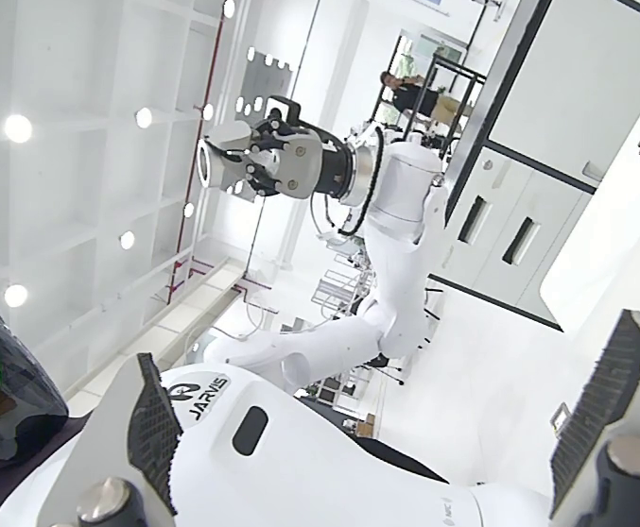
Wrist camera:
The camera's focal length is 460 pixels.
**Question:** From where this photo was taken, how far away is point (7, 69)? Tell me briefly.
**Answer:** Roughly 3.96 meters from the viewpoint.

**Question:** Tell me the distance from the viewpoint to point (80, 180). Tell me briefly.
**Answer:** I'd say 5.01 meters.

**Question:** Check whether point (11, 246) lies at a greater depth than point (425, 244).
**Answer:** Yep

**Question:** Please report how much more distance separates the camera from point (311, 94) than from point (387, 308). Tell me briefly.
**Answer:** The gap is 5.98 meters.

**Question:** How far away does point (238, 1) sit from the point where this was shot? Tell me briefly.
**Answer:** About 6.48 meters from the camera.

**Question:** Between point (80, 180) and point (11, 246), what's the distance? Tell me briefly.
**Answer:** I get 0.93 meters.

